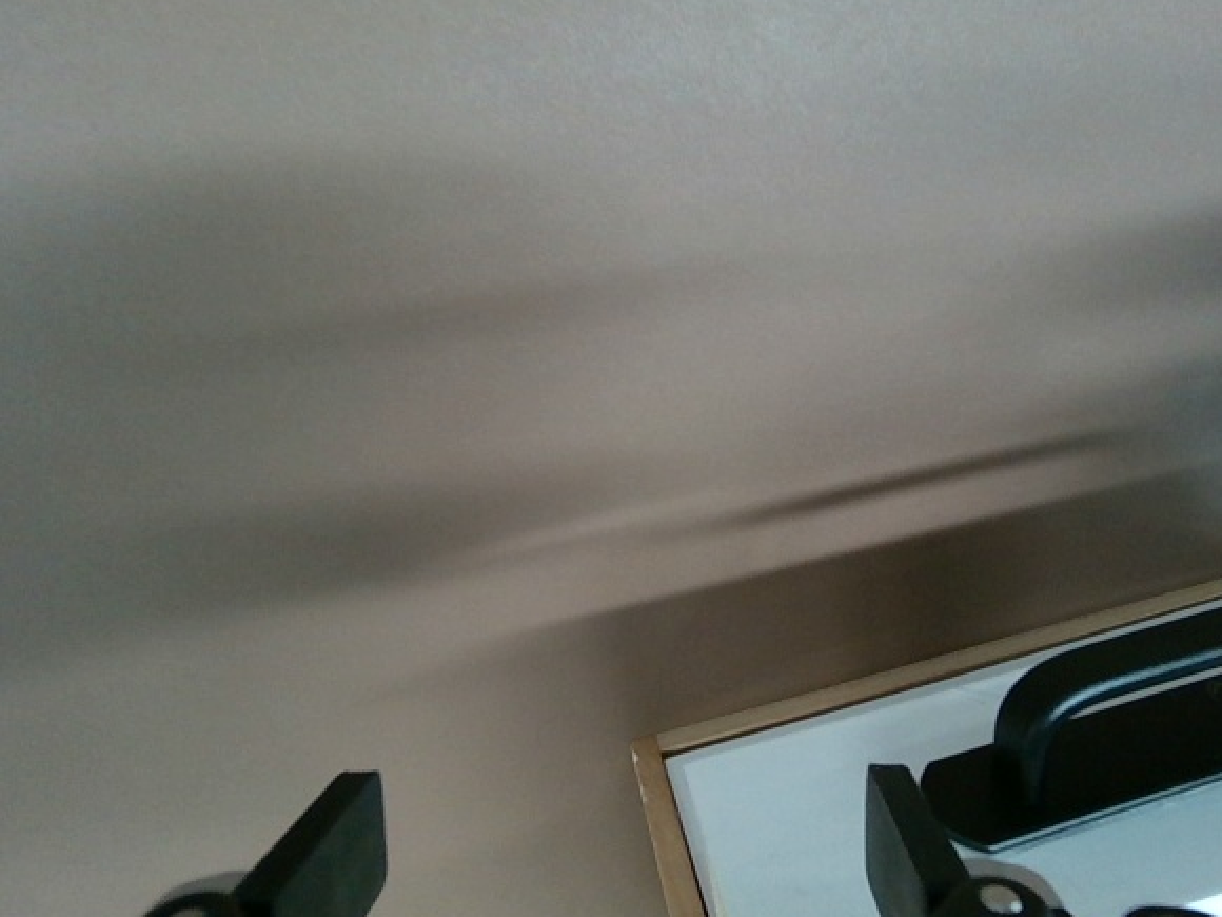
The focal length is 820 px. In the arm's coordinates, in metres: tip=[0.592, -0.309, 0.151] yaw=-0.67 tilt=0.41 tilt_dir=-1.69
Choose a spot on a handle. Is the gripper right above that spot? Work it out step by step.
Handle: pixel (1180, 711)
Going straight down, the gripper lands at: (555, 464)
Error right in the image: about 0.160 m
Error up in the image: about -0.034 m
Image right, in the arm's axes = (cos(yaw), sin(yaw)) = (cos(-0.67), sin(-0.67)) = (0.784, -0.621)
Image up, in the arm's axes = (-sin(yaw), cos(yaw)) = (0.621, 0.784)
Move = error right * image right + error up * image up = 0.160 * (0.784, -0.621) + (-0.034) * (0.621, 0.784) = (0.104, -0.126) m
New position = tip + move = (0.592, -0.309) + (0.104, -0.126) = (0.696, -0.435) m
Length of the move = sqrt(0.104^2 + (-0.126)^2) = 0.163 m
Lined up (within 0.02 m)? 0.163 >= 0.02, so no
